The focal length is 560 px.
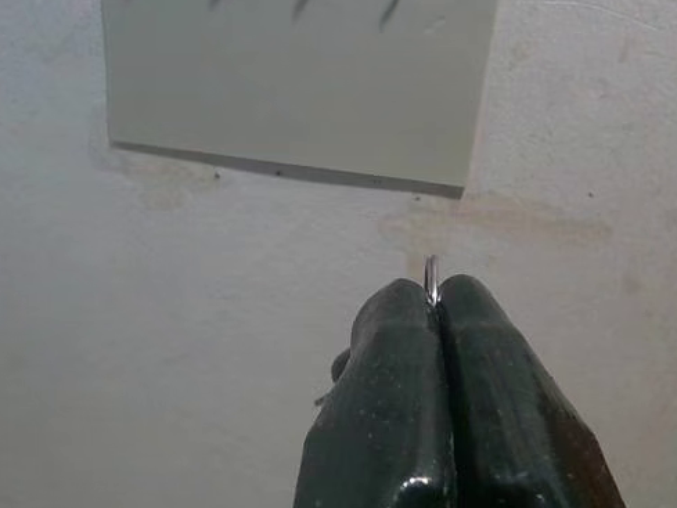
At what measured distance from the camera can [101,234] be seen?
1.738 feet

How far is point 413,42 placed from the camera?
41.7 centimetres

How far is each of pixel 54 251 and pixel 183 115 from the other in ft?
0.624

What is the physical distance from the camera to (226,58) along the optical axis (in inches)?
17.73

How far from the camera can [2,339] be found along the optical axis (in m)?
0.588

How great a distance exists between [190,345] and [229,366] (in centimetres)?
4.2

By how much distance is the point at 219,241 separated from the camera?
506 millimetres

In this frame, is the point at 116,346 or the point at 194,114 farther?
the point at 116,346

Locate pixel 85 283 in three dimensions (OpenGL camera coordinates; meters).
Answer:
(-0.239, -0.028, -0.550)

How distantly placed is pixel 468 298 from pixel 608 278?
16.40 inches

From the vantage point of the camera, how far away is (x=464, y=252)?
463 mm

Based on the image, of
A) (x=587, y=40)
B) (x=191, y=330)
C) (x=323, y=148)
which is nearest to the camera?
(x=587, y=40)

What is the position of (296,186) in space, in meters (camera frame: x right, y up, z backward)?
(-0.034, 0.056, -0.474)

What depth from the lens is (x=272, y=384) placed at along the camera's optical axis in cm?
54.2

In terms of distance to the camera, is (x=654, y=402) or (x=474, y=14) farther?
(x=654, y=402)

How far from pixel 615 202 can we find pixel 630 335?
4.62 inches

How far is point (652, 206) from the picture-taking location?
0.425 m

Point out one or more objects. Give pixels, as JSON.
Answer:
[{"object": "thin metal ring", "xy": [432, 276]}]
